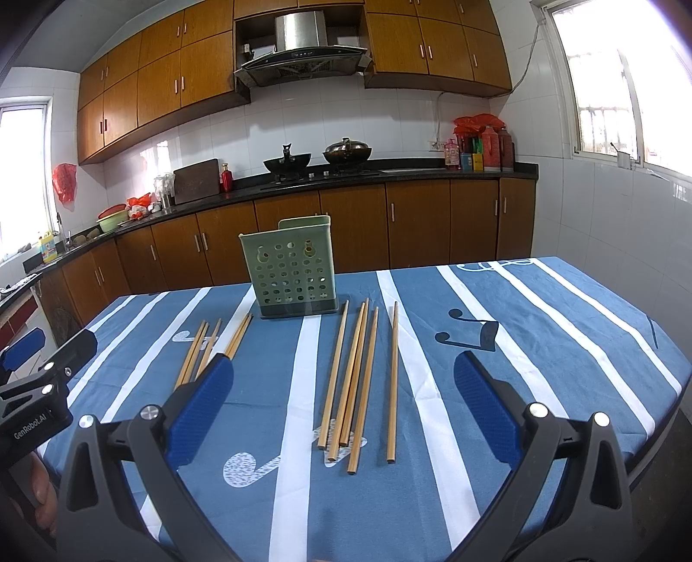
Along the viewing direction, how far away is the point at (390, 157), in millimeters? 1860 mm
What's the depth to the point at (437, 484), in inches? 6 in
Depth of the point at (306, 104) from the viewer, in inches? 65 in
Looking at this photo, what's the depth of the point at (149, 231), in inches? 54 in
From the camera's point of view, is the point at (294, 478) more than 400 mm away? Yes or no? No
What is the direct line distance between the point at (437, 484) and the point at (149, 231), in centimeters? 186 cm
